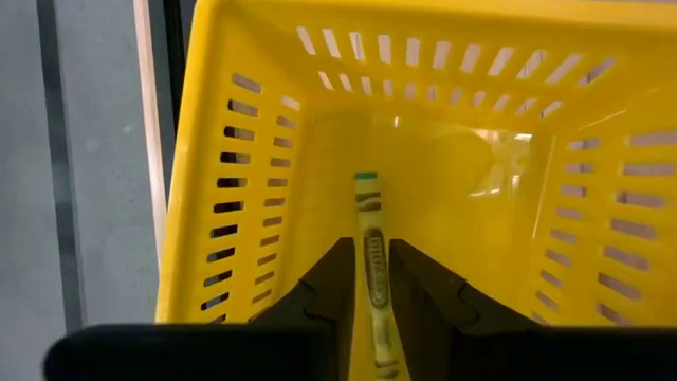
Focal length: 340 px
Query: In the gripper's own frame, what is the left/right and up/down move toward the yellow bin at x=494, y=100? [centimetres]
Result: right 3.6 centimetres, up 4.7 centimetres
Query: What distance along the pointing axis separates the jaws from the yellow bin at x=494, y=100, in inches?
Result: 0.4 inches
